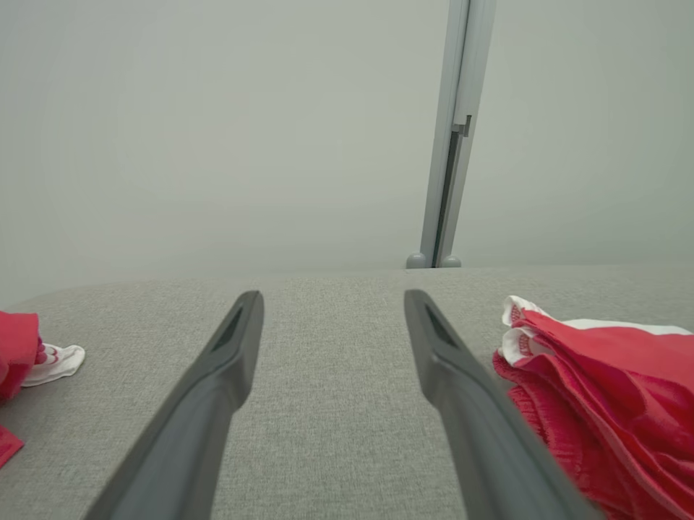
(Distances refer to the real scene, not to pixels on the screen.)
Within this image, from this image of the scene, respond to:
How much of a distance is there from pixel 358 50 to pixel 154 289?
47.1cm

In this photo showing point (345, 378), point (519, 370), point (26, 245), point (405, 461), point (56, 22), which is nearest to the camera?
point (405, 461)

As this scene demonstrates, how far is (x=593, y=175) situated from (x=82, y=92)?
90.3 centimetres

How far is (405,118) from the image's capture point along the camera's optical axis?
61.9cm

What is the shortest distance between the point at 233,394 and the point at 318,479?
0.437ft

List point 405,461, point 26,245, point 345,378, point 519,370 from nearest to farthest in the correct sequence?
point 405,461 < point 519,370 < point 345,378 < point 26,245

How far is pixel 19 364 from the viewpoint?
198 mm

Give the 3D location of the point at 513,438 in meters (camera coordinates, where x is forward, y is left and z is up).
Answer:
(0.061, -0.030, -0.032)

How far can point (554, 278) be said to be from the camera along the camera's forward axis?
0.388 meters

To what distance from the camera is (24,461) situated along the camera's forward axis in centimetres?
18.4

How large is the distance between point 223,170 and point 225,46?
0.195 meters

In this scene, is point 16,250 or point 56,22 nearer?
point 56,22

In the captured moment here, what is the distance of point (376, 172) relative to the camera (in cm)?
65.7

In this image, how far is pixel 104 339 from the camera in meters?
0.286

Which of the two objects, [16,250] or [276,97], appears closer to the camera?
[276,97]

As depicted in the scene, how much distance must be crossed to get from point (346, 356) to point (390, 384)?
42 millimetres

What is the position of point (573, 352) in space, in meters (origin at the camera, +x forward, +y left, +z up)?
(0.192, -0.125, -0.051)

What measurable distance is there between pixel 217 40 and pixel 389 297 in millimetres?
494

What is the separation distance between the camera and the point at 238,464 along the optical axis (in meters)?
0.184

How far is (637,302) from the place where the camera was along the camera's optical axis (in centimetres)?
33.6

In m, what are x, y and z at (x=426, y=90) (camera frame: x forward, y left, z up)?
(0.602, -0.133, 0.282)

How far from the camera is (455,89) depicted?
60.5 cm

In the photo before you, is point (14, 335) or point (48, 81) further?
point (48, 81)
